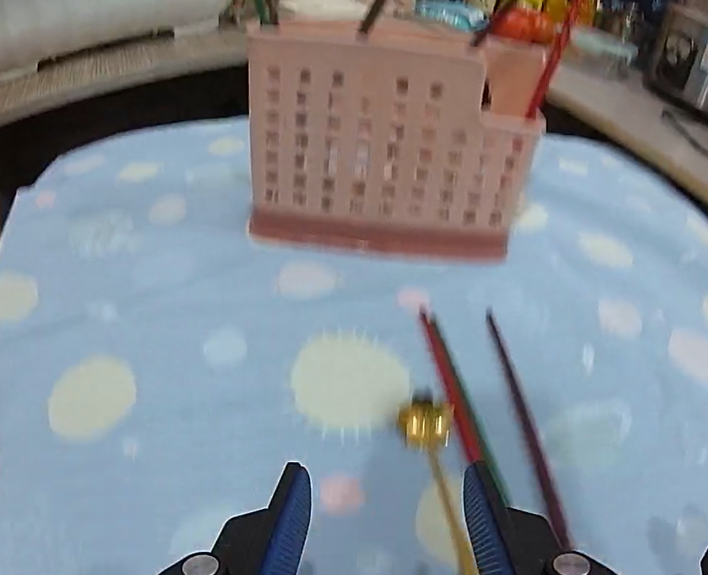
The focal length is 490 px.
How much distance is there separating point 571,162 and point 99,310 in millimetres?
491

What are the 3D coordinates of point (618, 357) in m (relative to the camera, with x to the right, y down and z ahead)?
(0.167, 0.041, 0.275)

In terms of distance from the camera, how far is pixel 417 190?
310 millimetres

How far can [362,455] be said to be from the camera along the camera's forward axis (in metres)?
0.216

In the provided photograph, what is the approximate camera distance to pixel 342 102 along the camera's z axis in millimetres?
274

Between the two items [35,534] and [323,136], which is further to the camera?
[323,136]

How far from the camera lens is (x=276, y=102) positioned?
0.279 m

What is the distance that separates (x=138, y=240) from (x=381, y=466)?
0.237 m

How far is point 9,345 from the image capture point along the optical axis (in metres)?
0.243

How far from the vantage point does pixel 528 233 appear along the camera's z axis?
374mm

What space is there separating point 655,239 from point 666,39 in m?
0.576

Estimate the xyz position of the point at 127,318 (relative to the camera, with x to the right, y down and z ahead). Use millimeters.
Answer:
(-136, 16, 271)

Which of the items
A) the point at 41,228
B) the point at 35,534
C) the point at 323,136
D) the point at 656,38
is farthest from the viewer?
the point at 656,38

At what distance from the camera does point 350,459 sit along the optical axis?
0.703 ft

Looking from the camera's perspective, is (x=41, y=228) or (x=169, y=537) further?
(x=41, y=228)

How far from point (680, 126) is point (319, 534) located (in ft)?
2.416

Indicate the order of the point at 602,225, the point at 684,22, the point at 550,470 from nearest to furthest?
the point at 550,470 → the point at 602,225 → the point at 684,22

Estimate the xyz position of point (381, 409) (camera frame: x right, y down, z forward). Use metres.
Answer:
(0.013, 0.060, 0.237)

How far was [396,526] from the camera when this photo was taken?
18.9 centimetres

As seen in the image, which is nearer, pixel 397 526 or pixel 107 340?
pixel 397 526

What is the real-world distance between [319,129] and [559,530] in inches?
10.02

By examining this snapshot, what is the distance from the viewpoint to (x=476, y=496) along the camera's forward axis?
0.104 m

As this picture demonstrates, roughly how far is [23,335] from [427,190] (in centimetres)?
27.2
